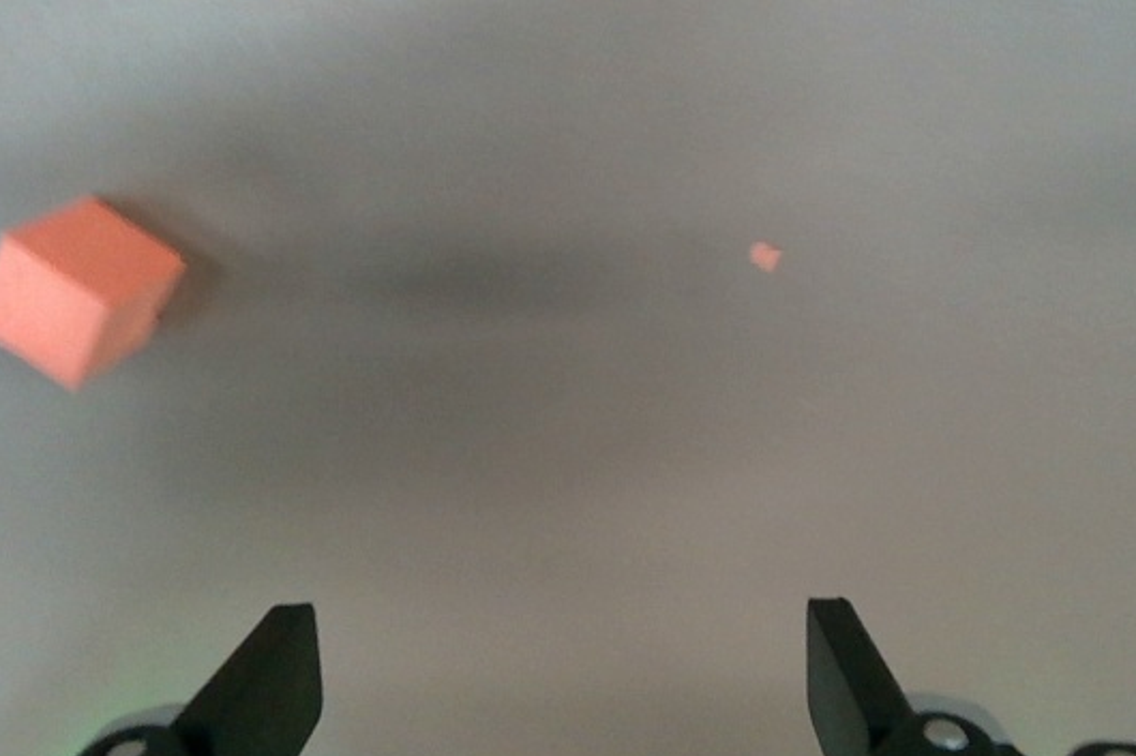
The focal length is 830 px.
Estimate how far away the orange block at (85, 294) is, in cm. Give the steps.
True span: about 8.9 cm
Edges: (1, 241), (150, 335)
Span in the image = sqrt((150 - 1)^2 + (335 - 241)^2) = 176 px
Distance = focal length * true span / span in the image = 830 * 8.9 / 176 = 42.0 cm
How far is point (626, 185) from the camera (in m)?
0.394
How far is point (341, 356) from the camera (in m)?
0.460
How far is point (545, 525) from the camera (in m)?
0.492
